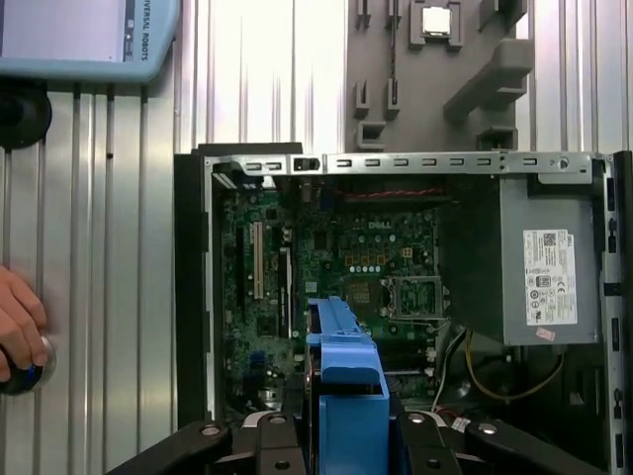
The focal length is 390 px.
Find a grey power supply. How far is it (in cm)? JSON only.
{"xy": [549, 268], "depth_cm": 31.8}
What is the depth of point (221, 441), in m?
0.10
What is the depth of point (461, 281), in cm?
39.8
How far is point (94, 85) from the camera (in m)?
0.47
